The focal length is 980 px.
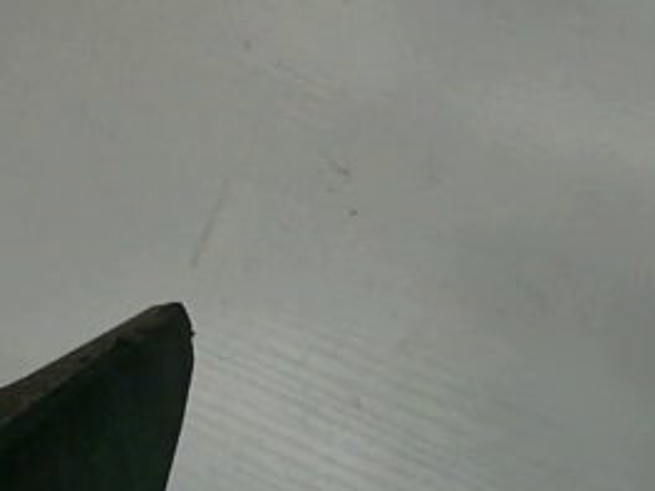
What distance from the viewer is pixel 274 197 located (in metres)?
0.296

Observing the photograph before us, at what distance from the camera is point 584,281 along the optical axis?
25.1 centimetres

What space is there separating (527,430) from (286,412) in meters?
0.071

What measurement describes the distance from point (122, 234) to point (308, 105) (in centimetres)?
7.3

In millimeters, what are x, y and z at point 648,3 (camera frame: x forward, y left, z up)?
(252, -87, 66)

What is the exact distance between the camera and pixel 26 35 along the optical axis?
0.349 m

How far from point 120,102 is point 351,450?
136 mm

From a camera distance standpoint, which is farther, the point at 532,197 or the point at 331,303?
the point at 331,303

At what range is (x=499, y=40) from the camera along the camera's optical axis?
0.271m

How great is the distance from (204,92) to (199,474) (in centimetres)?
11.5

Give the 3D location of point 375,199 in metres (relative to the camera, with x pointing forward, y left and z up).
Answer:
(0.281, -0.014, 0.013)

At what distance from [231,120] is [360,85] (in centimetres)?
4.4

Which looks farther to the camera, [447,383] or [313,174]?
[313,174]

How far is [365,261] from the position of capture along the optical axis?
28.0cm

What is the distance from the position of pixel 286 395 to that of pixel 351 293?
3.4 centimetres

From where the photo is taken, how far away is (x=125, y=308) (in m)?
0.315

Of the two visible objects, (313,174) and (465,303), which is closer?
(465,303)

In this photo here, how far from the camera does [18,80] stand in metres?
0.348

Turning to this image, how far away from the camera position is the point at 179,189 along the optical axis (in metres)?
0.312

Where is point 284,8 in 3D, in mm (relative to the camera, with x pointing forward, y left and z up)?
(305, 13, 73)

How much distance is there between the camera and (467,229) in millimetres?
268
